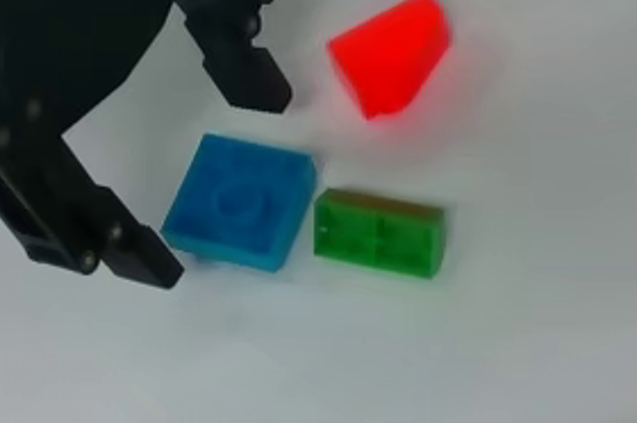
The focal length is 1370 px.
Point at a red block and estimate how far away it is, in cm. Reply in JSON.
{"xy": [387, 55], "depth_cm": 36.4}
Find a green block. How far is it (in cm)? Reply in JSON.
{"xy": [367, 230], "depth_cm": 34.4}
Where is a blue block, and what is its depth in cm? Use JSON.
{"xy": [246, 192], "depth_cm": 35.9}
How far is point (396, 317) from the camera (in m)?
0.340
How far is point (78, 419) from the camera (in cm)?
34.7
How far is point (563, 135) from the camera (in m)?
0.355
